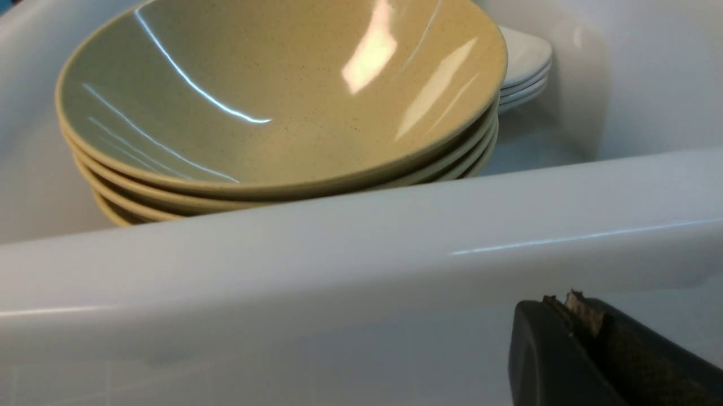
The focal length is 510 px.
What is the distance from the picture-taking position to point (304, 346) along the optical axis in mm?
267

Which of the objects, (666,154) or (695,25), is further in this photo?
(695,25)

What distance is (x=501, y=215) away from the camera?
13.7cm

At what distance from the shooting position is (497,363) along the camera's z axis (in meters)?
0.250

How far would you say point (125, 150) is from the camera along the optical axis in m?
0.253

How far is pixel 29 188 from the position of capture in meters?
0.252

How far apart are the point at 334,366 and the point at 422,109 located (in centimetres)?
15.6

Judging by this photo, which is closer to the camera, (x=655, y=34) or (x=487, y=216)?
(x=487, y=216)

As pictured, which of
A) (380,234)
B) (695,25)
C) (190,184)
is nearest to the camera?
(380,234)

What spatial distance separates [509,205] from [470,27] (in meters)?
0.184

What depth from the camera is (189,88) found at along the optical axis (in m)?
0.322

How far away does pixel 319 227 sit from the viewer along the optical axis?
13.8 centimetres

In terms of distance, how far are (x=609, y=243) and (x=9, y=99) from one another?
277mm

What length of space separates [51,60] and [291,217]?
9.47 inches

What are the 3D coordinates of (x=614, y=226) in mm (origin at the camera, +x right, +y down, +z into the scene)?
(66, 5, 135)

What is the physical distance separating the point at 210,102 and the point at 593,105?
0.269 meters

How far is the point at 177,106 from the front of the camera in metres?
0.311

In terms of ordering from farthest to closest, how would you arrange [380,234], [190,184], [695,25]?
[695,25] > [190,184] > [380,234]

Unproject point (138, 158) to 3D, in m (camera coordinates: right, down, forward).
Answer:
(-0.112, -0.025, 0.254)

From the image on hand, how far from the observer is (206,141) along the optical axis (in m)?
0.315

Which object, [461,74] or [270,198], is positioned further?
[461,74]

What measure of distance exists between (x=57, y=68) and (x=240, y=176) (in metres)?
0.124

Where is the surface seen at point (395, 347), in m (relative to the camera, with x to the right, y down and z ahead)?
(0.016, 0.071, 0.262)
